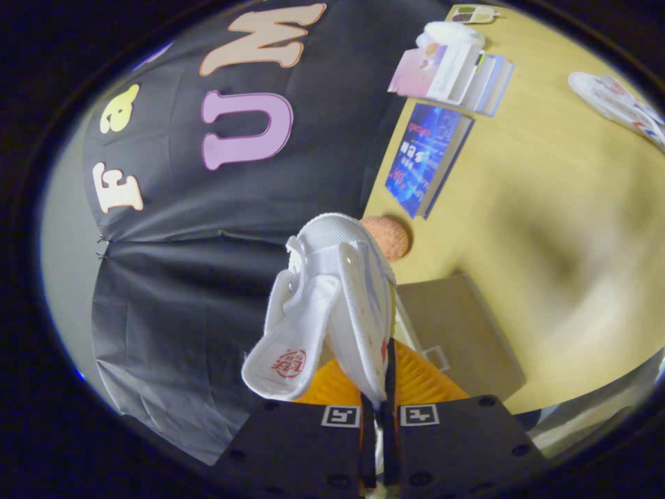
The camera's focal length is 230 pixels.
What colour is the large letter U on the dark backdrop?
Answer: The letter U is purple.
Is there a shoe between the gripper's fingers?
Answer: Yes, there is
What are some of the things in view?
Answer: Shoes, books, a box, decorative letters and a gripper
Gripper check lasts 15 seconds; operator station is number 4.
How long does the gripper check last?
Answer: 15 seconds
Give an estimate of the distance between the blue book seen at column 427, row 158 and the brown storage box seen at column 466, row 333.
Answer: 37.6 centimetres
which one is more distant the surface at column 222, row 242 or the surface at column 545, row 184
Answer: The surface at column 222, row 242
What distance separates the blue book seen at column 427, row 158 from the camera?
Answer: 39.2 centimetres
How far into the scene is the brown storage box seen at column 466, row 333, counting from the camera?
Answer: 26.6 centimetres
